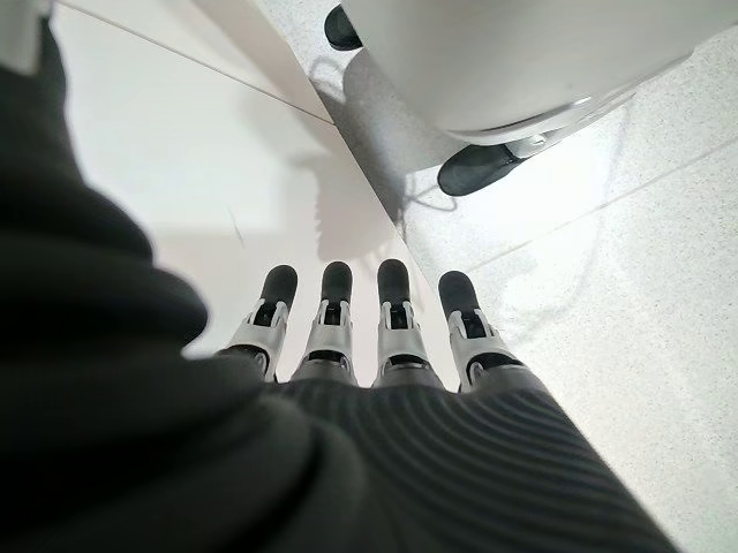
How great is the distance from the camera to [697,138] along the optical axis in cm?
48.3

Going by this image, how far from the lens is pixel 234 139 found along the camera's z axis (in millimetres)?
260

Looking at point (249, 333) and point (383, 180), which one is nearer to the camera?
point (249, 333)

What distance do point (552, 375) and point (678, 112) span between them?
0.401 metres

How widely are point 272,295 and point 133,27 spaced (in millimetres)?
210

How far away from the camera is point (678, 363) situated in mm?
531

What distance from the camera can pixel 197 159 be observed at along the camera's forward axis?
0.206 metres

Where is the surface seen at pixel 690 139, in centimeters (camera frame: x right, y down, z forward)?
(45.1, -15.0, 48.6)

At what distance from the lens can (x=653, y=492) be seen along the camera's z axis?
56.2cm

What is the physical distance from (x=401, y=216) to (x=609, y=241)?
0.295 meters

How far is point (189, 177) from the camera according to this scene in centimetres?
19.1

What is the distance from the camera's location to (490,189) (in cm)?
55.9

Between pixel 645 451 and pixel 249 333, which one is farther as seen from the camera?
pixel 645 451

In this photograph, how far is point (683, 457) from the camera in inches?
21.46

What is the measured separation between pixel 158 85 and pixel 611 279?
0.606 meters

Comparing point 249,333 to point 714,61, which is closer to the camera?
point 249,333

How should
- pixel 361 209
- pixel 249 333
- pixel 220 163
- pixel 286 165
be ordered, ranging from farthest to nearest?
1. pixel 361 209
2. pixel 286 165
3. pixel 220 163
4. pixel 249 333

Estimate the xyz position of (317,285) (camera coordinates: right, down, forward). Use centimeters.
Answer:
(-1.9, 2.1, 24.8)

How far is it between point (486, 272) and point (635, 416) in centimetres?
30.2

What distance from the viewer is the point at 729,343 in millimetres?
510

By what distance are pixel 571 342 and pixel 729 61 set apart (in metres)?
0.414

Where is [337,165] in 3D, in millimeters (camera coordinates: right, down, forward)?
(-9, -111, 446)

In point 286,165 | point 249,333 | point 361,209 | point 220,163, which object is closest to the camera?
point 249,333
